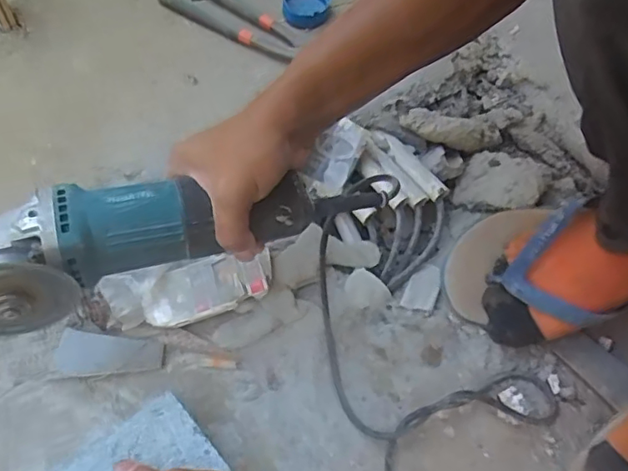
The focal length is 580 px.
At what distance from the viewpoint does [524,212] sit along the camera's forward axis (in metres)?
0.591

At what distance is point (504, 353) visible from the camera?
1.850ft

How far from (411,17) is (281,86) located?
3.99 inches

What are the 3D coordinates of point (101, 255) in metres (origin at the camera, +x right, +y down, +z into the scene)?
(-0.148, 0.014, 0.402)

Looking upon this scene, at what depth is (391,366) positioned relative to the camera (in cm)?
55.1

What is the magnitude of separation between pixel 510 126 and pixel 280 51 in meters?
0.273

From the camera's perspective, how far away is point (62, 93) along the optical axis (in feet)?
1.905

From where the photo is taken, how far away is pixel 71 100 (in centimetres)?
57.7

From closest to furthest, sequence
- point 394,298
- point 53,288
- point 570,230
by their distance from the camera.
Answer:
point 53,288 < point 570,230 < point 394,298

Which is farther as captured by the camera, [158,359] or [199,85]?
[199,85]

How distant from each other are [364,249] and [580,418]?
25.4 cm

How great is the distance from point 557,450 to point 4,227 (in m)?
0.491

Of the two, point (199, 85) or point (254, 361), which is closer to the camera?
point (254, 361)

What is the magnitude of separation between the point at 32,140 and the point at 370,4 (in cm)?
35.1

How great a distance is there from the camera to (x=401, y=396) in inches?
21.46

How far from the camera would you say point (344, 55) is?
0.405 metres

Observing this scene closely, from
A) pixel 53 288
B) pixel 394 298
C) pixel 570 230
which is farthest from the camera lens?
pixel 394 298

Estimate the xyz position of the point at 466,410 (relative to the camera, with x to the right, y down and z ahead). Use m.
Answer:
(0.140, 0.161, 0.537)

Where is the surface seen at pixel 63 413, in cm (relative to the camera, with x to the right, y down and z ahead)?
(-22.4, 16.0, 51.6)

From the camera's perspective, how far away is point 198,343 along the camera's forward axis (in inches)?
21.48

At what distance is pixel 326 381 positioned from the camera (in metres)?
0.544

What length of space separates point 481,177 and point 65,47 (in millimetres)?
470

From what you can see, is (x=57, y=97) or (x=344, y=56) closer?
(x=344, y=56)
